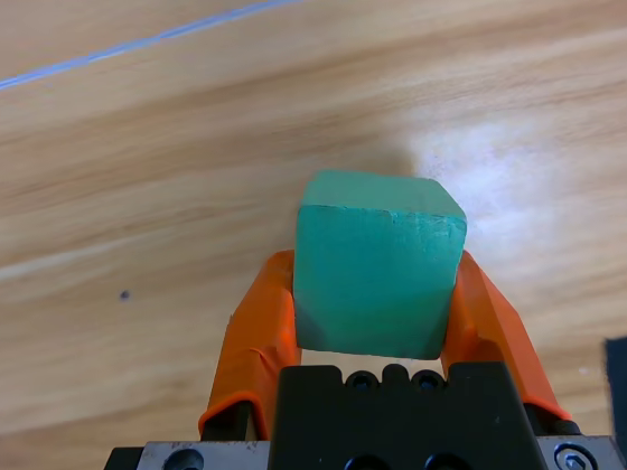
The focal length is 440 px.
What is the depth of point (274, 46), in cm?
15.1
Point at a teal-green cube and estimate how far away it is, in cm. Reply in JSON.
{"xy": [380, 237], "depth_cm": 10.6}
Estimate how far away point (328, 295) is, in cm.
11.3
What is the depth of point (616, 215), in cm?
16.4
